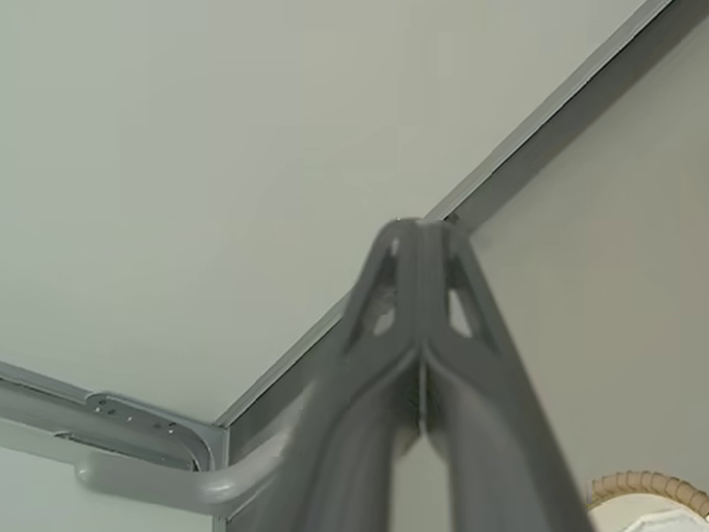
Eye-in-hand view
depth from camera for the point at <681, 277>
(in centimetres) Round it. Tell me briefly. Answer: From the lens, the point at <681, 277> is about 59 centimetres away.
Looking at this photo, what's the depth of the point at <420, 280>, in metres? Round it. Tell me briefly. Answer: The point at <420, 280> is at a depth of 0.09 metres.
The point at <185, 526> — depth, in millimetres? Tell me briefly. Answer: The distance from the camera to the point at <185, 526> is 839 millimetres.
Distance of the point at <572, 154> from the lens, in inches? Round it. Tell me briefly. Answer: The point at <572, 154> lies at roughly 30 inches from the camera.
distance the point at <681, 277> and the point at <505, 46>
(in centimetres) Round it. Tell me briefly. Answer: The Euclidean distance from the point at <681, 277> to the point at <505, 46> measures 26 centimetres.
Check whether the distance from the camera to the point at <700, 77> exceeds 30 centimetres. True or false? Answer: True
